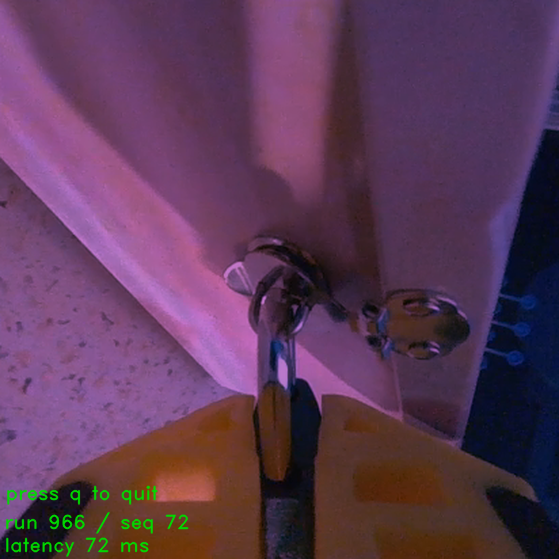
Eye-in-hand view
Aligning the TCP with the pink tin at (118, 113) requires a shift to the left.
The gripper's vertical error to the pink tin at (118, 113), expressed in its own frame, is 2.1 inches up.
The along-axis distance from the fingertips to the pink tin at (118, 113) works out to 0.6 inches.
